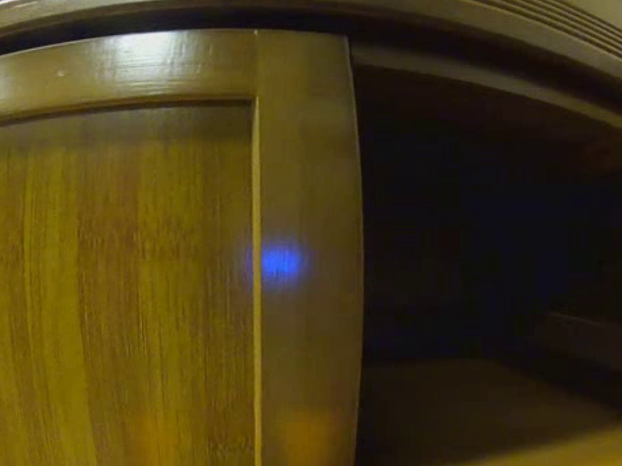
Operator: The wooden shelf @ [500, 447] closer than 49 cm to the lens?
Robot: Yes.
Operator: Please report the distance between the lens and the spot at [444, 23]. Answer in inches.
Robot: Approximately 5.4 in.
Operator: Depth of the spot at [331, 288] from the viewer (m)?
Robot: Approximately 0.127 m.
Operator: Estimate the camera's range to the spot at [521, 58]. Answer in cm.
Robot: Approximately 14.9 cm.
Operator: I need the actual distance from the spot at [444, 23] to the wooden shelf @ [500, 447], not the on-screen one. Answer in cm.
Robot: Approximately 24.1 cm.
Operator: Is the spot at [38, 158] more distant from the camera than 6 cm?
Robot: Yes.
